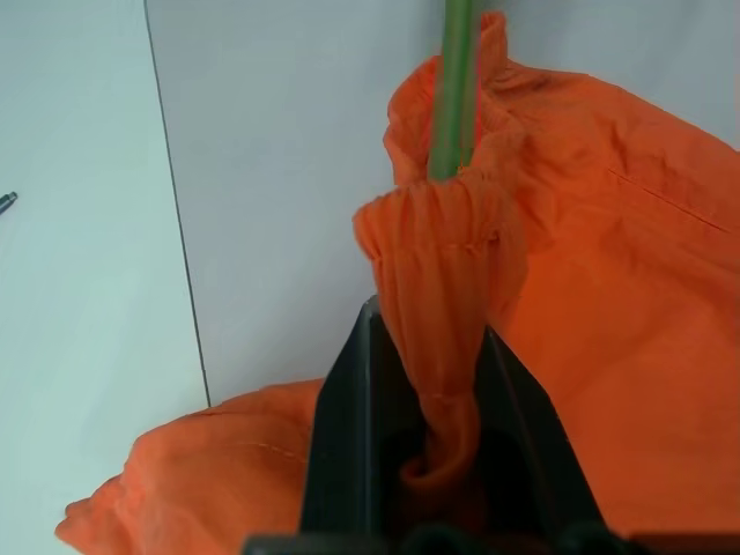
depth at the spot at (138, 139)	14.4 in
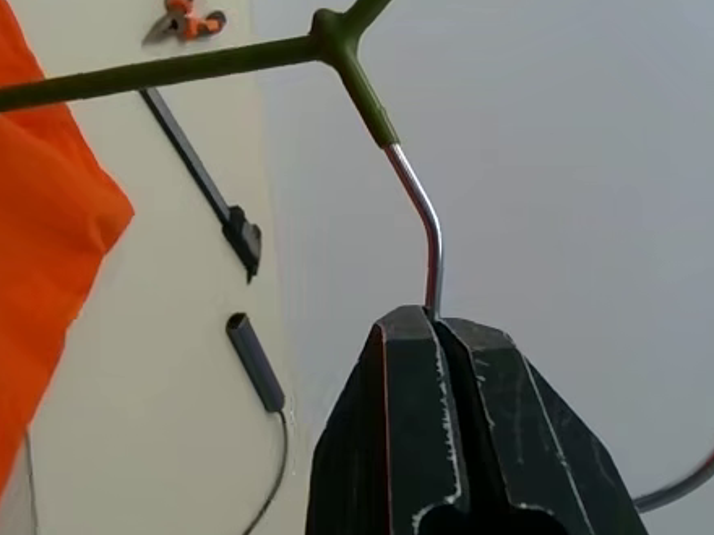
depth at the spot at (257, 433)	23.4 in
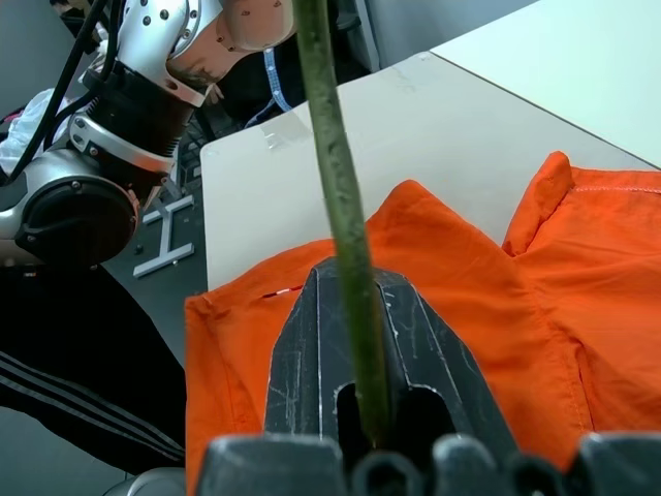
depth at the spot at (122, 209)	10.3 in
